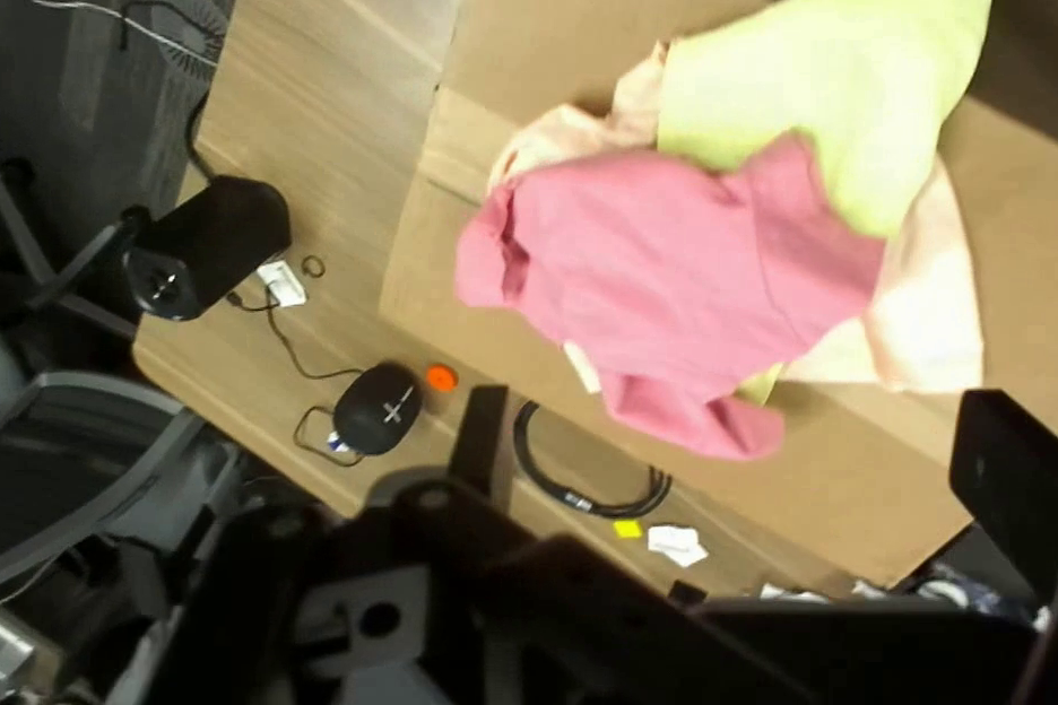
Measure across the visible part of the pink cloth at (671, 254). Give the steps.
True size ≈ 18.6 cm
Opposite edges: (537, 169), (813, 344)
Size in the image = sqrt((813 - 537)^2 + (344 - 169)^2) = 327 px
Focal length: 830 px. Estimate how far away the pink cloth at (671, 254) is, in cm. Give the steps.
Distance from the camera = focal length * true size / size in the image = 830 * 18.6 / 327 = 47.2 cm
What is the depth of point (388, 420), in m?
1.071
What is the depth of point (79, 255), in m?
2.384
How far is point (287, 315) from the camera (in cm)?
115.4
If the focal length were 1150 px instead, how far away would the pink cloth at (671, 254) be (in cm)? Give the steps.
Distance from the camera = focal length * true size / size in the image = 1150 * 18.6 / 327 = 65.4 cm
